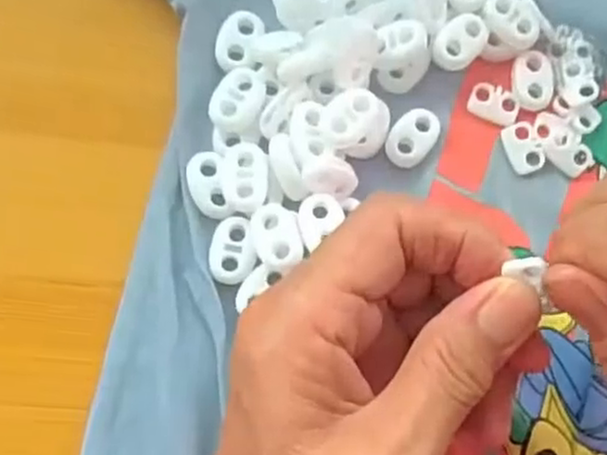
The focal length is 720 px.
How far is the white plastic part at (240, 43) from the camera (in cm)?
24.8
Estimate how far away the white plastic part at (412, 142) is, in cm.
25.3
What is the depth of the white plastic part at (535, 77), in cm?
26.3
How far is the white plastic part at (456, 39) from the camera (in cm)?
25.4
